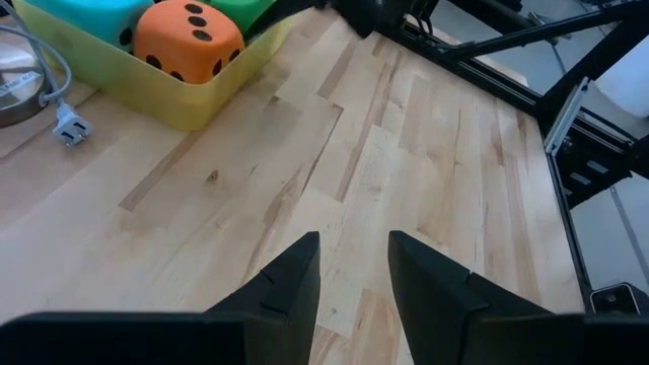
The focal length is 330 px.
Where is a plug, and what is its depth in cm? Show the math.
Pixel: (73, 130)
Edges: (58, 137), (78, 115)
Apparent size = √((78 − 58)² + (137 − 115)²) = 30 px
Physical size ≈ 2.6 cm
Distance = focal length × physical size ÷ apparent size = 330 × 2.6 ÷ 30 = 28.6 cm
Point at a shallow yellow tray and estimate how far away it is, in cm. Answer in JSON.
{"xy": [184, 104], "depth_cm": 30.9}
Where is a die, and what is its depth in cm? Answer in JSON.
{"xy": [188, 37], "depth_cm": 29.3}
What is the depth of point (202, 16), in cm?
31.5
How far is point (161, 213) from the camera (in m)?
0.271
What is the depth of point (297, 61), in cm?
47.6
